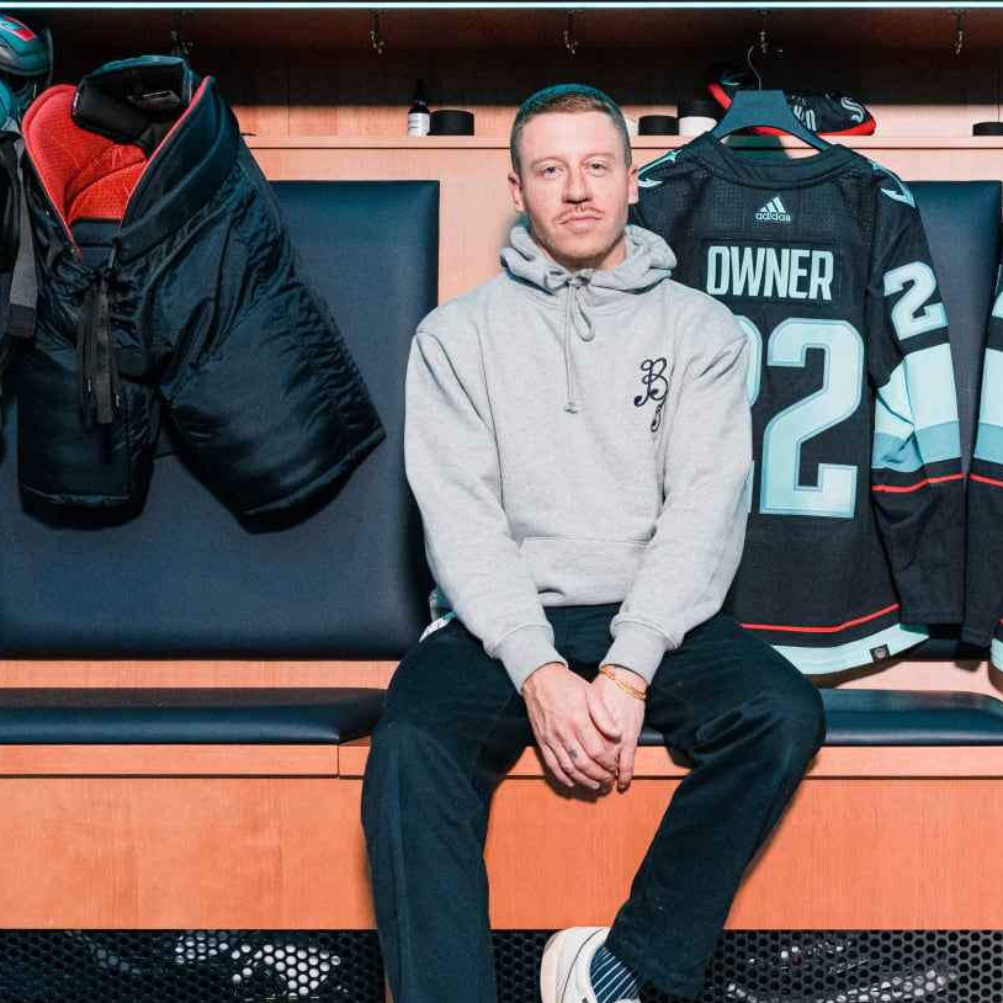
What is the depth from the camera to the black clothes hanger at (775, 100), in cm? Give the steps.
Opposite edges: (712, 132), (813, 132)
Real size across the line of sight ≈ 15.6 cm
Size in pixels = 813 − 712 = 101 px
Focal length ≈ 1360 px
Depth = focal length × real size ÷ size in pixels = 1360 × 15.6 ÷ 101 = 210.1 cm
